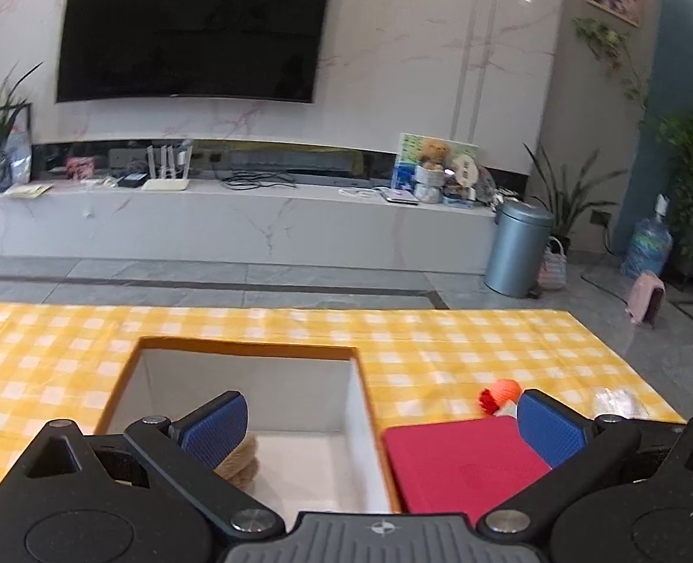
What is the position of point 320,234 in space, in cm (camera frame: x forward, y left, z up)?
(173.9, 10.5, 19.0)

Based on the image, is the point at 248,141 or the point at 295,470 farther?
the point at 248,141

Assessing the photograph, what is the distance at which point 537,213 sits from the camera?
164.8 cm

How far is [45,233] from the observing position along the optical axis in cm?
152.5

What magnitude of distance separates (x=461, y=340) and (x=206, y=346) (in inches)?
15.52

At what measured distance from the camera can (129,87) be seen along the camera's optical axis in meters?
1.483

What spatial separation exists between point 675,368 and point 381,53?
5.852 feet

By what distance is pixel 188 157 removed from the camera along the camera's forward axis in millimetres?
1700

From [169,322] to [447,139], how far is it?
1649mm

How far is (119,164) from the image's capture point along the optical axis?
1.691 m

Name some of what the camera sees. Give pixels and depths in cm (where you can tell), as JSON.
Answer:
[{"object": "open box", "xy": [356, 415]}, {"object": "desk", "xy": [438, 344], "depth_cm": 61.1}]

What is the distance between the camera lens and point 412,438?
0.935 ft

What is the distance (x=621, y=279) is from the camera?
2157 millimetres

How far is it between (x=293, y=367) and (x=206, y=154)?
1.606 meters

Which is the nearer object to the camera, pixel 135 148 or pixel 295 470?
pixel 295 470

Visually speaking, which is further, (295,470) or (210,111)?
(210,111)

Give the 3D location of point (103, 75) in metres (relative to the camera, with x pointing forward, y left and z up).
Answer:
(1.434, 1.021, 0.844)

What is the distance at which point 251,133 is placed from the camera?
175.2 centimetres
